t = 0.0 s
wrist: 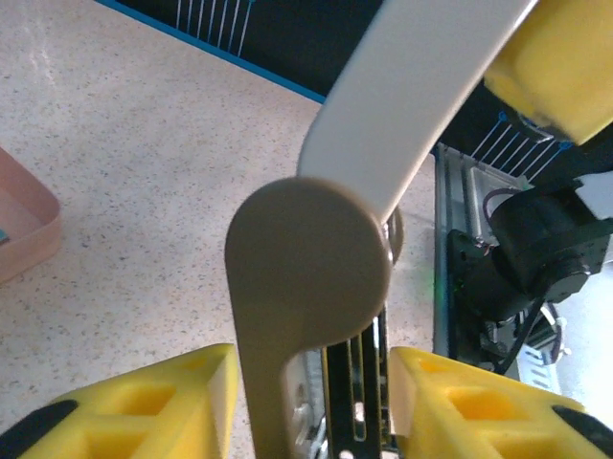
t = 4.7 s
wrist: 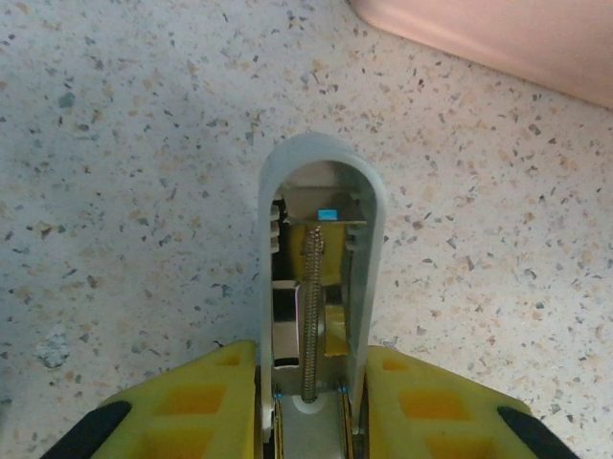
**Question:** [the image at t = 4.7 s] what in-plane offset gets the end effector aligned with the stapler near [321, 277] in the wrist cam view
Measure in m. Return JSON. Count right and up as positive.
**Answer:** {"right_m": 0.002, "up_m": 0.028}

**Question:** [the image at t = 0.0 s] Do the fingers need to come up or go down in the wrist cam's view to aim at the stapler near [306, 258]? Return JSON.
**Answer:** {"value": "up"}

